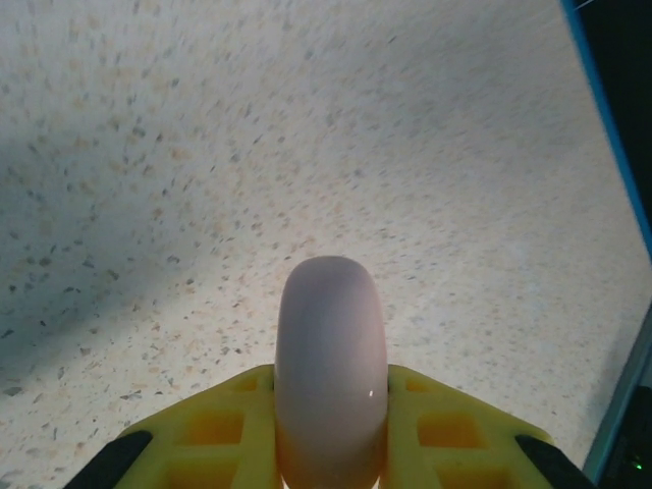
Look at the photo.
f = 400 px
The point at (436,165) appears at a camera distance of 26.2 cm.
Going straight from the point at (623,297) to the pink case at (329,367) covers 47.2 cm.
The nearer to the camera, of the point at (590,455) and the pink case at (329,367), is the pink case at (329,367).
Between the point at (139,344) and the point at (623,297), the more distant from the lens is the point at (623,297).
